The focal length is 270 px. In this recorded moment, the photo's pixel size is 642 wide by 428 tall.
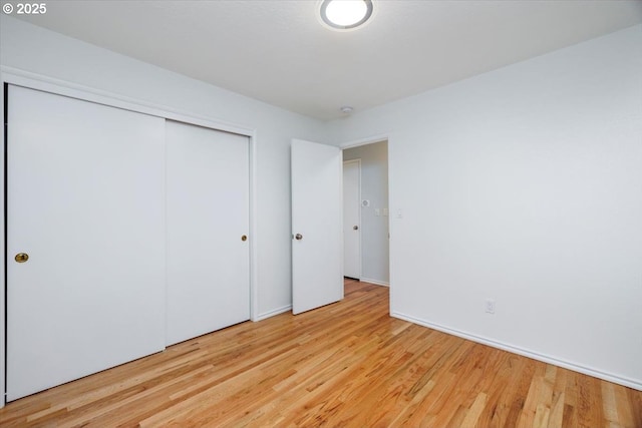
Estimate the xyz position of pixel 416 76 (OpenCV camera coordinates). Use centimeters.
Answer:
(89, -128, 254)

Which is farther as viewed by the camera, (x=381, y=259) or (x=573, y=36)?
(x=381, y=259)

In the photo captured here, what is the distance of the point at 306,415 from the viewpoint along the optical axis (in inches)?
64.1

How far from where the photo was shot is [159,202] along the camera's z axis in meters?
2.36

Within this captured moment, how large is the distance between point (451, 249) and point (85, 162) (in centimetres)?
321

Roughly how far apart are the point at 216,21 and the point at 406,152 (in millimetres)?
2136

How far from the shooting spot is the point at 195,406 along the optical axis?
5.61 feet

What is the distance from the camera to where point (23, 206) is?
5.88 ft

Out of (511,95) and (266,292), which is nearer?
(511,95)

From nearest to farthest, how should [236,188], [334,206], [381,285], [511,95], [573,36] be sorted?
[573,36], [511,95], [236,188], [334,206], [381,285]

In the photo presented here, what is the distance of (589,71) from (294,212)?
2.81 metres

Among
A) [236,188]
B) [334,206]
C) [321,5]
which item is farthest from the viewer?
[334,206]

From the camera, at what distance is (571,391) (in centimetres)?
183

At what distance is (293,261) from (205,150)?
5.04ft

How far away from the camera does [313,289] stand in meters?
3.39

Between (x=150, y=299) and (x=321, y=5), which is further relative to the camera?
(x=150, y=299)

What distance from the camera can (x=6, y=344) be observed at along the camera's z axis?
174 centimetres

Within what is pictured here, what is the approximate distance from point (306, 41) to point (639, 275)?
2.83 metres

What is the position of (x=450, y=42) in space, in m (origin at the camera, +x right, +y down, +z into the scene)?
(0.96, -1.27, 2.02)

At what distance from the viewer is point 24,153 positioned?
70.8 inches

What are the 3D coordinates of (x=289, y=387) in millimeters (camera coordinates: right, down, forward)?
(-219, 1205, 1891)

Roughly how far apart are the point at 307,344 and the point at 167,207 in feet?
5.84

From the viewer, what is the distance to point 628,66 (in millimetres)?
1887
